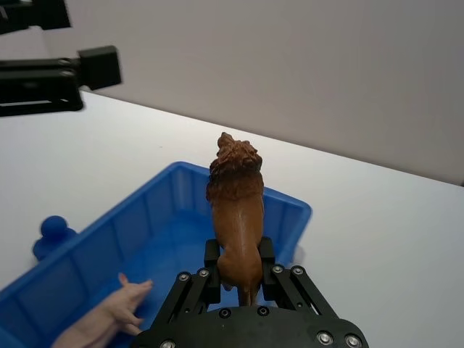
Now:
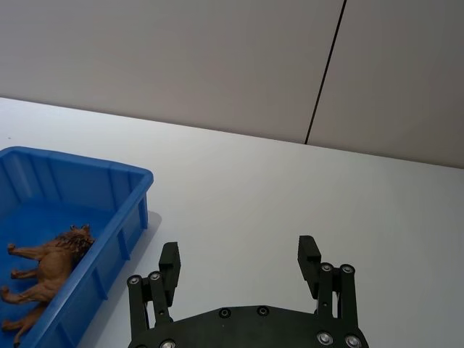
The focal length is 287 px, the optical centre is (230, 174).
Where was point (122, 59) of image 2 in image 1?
[267, 79]
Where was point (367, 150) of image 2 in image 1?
out of view
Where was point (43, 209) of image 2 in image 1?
[193, 222]
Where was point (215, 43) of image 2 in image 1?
[372, 67]
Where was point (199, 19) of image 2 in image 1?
[359, 41]
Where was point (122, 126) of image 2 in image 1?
[257, 144]
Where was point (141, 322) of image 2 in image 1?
on the gripper
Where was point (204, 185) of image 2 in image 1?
[347, 221]
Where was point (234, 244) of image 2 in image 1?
[390, 301]
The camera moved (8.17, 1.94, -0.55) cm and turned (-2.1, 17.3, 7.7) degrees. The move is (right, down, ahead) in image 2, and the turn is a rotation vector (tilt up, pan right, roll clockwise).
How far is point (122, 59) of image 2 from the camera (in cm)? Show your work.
Match in image 1: (267, 79)
Lens distortion: small
Corrected for the turn = (267, 79) rotated by (2.1, -17.3, -7.7) degrees = (166, 67)
Disparity in x = 166 - 122 = 44 px
Pixels from centre = 166 - 230 = -64 px
Depth = (focal length · move right - pixels from centre · move ahead) / disparity = (287 · 8.17 - (-64) · (-0.55)) / 44 = (2344.79 - 35.2) / 44 = 2309.59 / 44 = 52.5 cm
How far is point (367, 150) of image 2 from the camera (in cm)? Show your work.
Match in image 1: out of view, so can't triangulate
Estimated depth ≈ 55.3 cm
